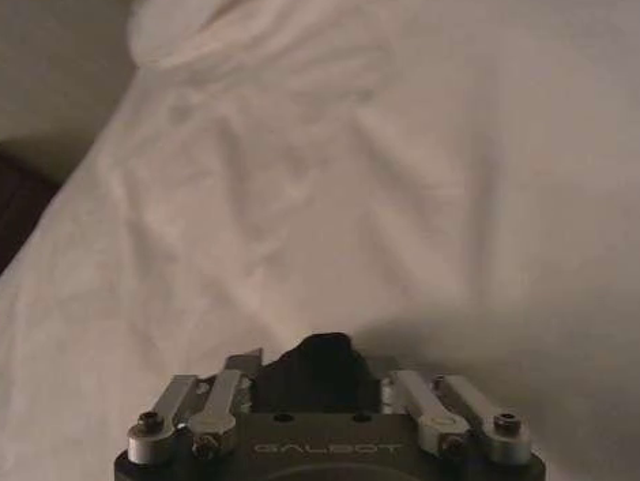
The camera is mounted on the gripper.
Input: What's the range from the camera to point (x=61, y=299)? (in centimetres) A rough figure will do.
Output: approximately 65 cm
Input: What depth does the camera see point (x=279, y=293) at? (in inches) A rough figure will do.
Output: approximately 12 in
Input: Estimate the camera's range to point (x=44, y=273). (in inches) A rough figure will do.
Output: approximately 33 in
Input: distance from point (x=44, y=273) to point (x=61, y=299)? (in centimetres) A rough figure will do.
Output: approximately 22 cm
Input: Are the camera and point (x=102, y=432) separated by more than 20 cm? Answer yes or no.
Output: yes
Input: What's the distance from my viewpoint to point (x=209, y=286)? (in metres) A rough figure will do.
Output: approximately 0.39 m
